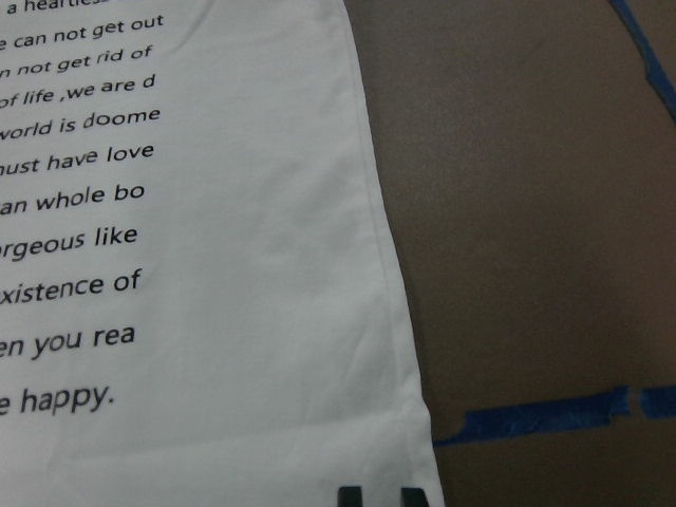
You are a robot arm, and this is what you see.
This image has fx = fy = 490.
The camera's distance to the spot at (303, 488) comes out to 16 centimetres.
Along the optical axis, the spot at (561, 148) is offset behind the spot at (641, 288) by 3 centimetres.
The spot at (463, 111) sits 23 centimetres from the camera.
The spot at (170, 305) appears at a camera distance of 19 centimetres.
